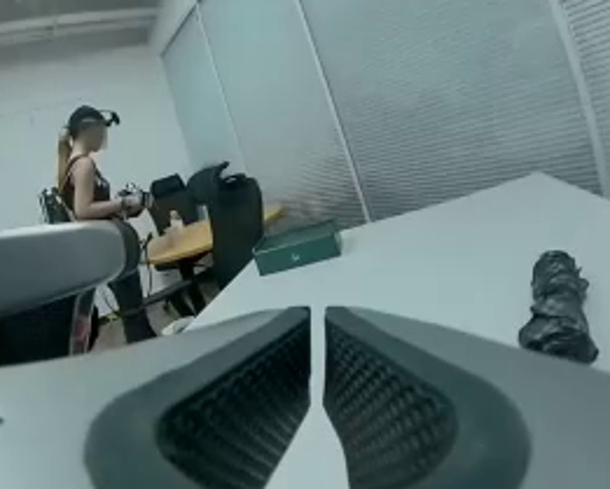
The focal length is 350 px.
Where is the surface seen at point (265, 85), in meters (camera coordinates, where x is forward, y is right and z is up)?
(1.833, -0.235, 0.873)

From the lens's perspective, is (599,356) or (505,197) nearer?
(599,356)

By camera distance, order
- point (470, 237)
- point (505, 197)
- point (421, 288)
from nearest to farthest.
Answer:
point (421, 288) → point (470, 237) → point (505, 197)

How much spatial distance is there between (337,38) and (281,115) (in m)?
0.606

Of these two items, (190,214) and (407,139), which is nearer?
(407,139)

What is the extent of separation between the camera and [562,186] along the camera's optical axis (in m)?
0.803

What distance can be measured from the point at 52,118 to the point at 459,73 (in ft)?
9.749

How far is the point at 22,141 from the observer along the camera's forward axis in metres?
2.342

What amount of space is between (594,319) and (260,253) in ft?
2.543

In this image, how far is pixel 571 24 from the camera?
2.341 feet

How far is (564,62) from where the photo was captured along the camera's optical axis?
789 mm

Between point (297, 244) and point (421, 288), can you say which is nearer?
point (421, 288)

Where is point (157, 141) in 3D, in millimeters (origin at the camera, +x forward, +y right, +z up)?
(2862, -1288, 825)

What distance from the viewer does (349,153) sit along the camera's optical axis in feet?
5.266

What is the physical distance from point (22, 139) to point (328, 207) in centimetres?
247.2

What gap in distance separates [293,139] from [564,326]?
1.692m

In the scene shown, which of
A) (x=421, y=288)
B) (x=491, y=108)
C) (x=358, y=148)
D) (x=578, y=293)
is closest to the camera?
(x=578, y=293)

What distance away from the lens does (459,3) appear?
0.911 m

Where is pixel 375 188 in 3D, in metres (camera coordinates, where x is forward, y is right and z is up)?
(1.596, 0.320, 0.247)

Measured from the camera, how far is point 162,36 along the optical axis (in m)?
2.501

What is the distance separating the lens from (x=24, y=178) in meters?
2.397

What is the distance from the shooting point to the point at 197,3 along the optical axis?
1.971m

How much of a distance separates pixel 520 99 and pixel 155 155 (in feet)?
9.120
